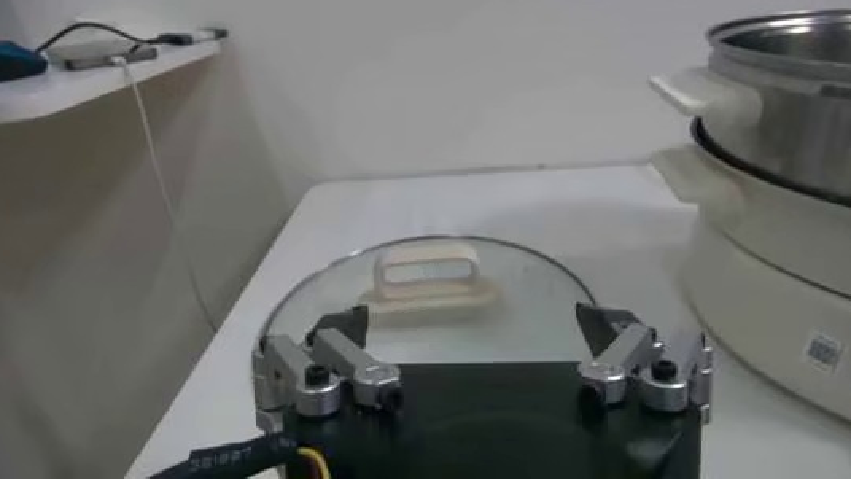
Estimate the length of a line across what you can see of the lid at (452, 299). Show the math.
Actual size ≈ 28.0 cm
Edge pixels: (287, 299), (592, 299)
Size in pixels = 592 − 287 = 305 px
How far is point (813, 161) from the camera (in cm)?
28.5
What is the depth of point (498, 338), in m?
0.42
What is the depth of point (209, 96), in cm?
72.7
